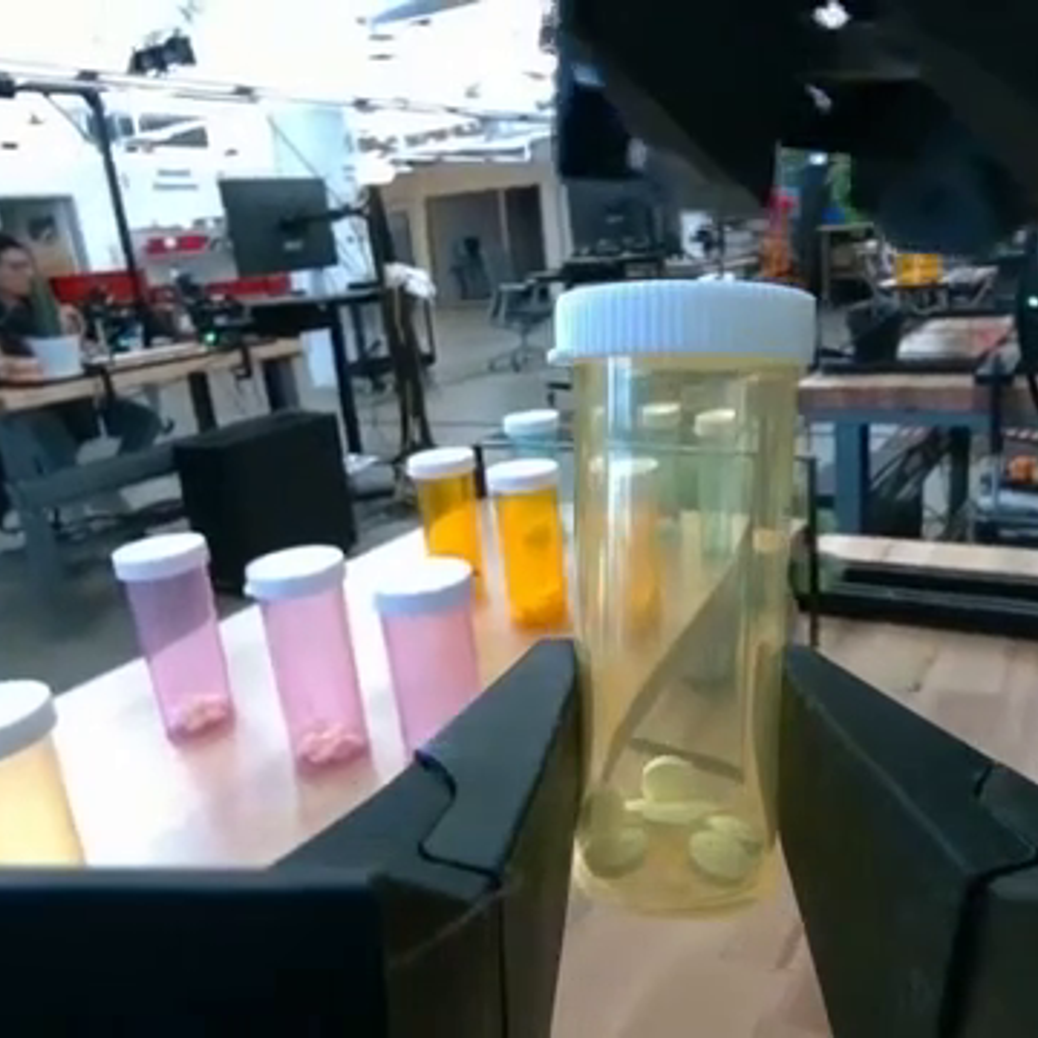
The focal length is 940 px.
Work out whether the seated person or the yellow medicine bottle is the more distant one.
I think the seated person.
How far would I have to move to get from the seated person at (x=15, y=289) to the yellow medicine bottle at (x=681, y=549) in a straight line? Round it.
Straight line: 3.9 m.
